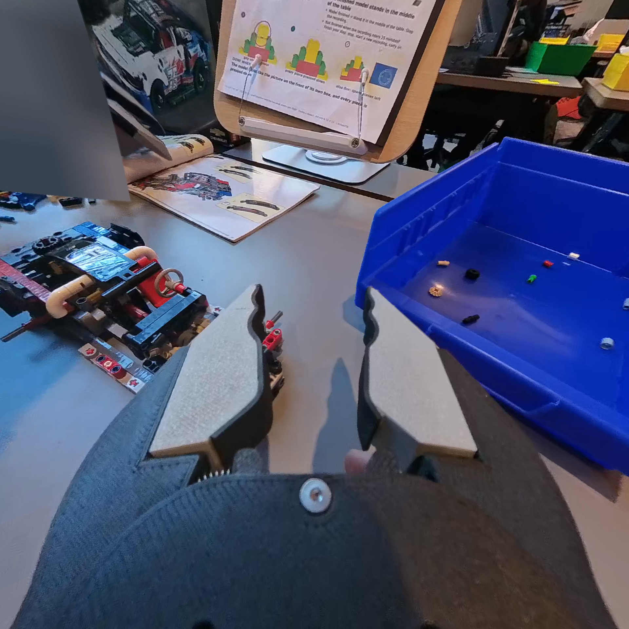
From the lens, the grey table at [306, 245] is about 32.9 centimetres away.
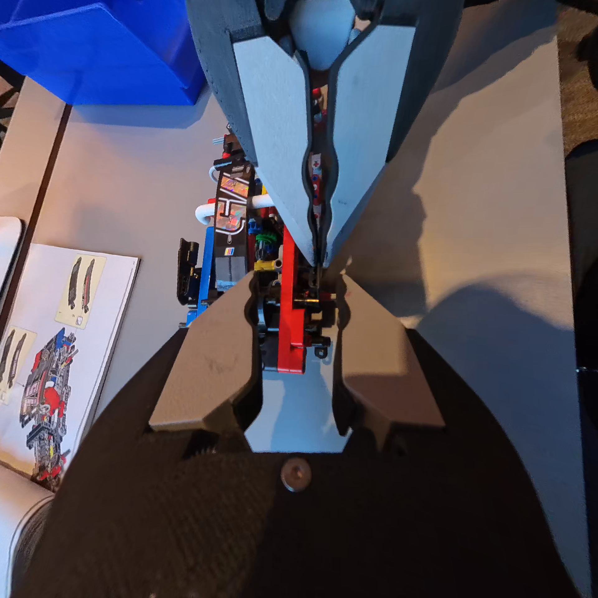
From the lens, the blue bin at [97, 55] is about 25.8 centimetres away.
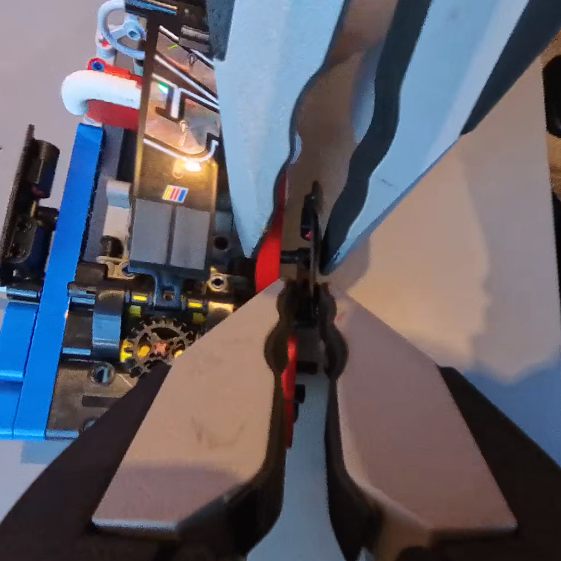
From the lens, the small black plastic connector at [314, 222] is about 15.6 centimetres away.
